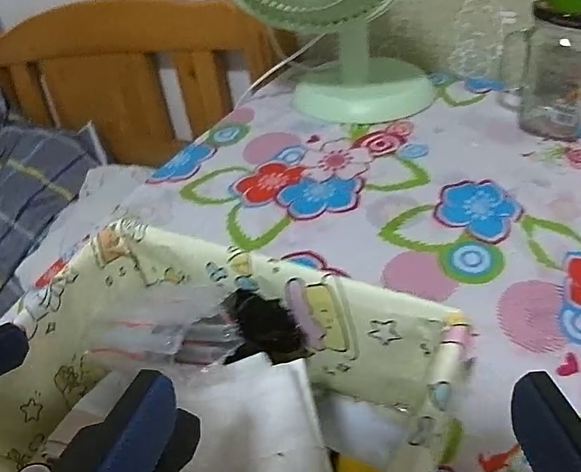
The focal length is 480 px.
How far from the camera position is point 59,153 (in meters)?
0.910

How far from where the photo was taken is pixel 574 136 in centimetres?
43.9

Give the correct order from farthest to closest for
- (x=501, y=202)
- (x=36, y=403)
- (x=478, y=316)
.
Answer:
(x=501, y=202) → (x=478, y=316) → (x=36, y=403)

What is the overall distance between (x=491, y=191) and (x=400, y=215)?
87mm

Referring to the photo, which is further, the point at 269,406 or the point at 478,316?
the point at 478,316

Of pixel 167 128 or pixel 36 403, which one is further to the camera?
pixel 167 128

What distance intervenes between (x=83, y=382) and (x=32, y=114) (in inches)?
44.20

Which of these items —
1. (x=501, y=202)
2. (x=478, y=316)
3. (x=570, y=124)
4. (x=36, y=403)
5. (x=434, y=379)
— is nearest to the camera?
(x=434, y=379)

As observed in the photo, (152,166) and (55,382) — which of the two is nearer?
(55,382)

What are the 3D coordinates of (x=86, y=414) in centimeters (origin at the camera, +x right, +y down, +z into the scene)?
(-10.1, 8.5, 20.6)

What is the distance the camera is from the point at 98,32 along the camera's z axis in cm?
82.2

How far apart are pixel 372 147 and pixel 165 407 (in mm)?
404

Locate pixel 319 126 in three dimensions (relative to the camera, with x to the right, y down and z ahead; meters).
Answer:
(0.031, -0.121, 0.522)

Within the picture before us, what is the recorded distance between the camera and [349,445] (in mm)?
232

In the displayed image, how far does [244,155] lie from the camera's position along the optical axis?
495mm

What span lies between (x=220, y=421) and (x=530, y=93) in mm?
439

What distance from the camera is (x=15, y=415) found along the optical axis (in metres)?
0.202

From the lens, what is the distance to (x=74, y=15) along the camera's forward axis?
2.706ft

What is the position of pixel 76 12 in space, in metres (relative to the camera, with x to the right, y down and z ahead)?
(-0.437, -0.444, 0.818)

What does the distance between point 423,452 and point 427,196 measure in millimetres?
291

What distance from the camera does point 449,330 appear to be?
0.576 ft

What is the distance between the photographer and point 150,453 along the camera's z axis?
0.097m

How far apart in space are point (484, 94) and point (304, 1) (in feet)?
0.878
